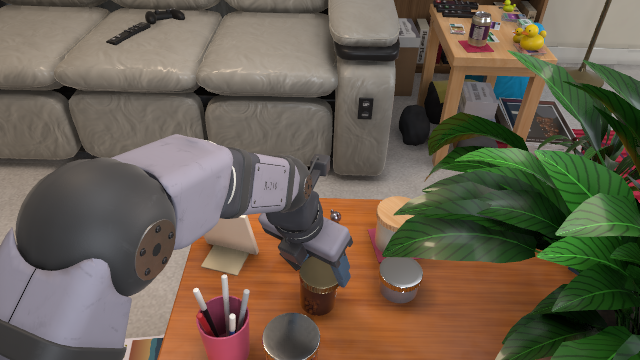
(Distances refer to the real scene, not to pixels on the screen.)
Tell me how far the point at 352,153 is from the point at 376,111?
19.6cm

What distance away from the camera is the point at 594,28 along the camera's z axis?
271.4 centimetres

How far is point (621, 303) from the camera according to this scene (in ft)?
1.78

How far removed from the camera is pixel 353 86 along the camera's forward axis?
1.69 m

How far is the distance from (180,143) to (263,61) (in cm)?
135.6

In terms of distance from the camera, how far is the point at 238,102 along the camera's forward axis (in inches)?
69.14

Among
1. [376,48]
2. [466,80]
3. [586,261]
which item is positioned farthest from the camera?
[466,80]

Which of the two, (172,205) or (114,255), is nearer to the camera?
(114,255)

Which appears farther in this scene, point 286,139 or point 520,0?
point 520,0

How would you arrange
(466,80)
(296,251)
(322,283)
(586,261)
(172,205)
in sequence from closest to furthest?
(172,205), (586,261), (296,251), (322,283), (466,80)

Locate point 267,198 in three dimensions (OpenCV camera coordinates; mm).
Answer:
(-51, 18, 484)

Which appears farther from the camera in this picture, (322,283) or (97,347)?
(322,283)

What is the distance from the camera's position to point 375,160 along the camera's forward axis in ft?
6.12

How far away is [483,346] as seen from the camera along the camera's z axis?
2.876 ft

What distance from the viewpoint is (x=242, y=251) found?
1033mm

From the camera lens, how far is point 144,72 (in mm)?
1665

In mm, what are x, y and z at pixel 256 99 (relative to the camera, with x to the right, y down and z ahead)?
(-227, -287, 1763)

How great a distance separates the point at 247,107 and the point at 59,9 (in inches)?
38.29

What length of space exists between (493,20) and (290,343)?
169.4 centimetres

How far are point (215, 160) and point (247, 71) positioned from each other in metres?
1.35

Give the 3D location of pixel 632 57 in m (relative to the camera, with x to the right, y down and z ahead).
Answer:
(1.772, -0.695, 2.801)

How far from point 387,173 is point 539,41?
724 millimetres

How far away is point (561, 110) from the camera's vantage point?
2.41 metres
